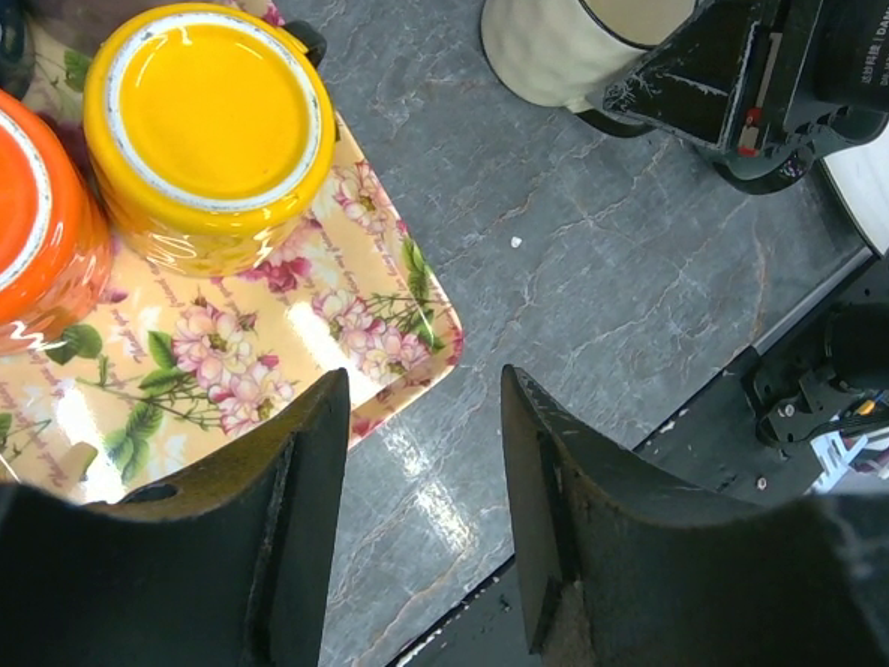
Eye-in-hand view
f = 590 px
- Seen from the camera, would moving rightward make the gripper's sideways miss of the orange mug at (2, 233) worse?
= yes
- Which side of the photo is the orange mug at (2, 233) not on, right or left?
= right
- Which of the orange mug at (2, 233) or the yellow mug at (210, 111) would a wiper moving downward from the image's top border reach sooner?
= the yellow mug
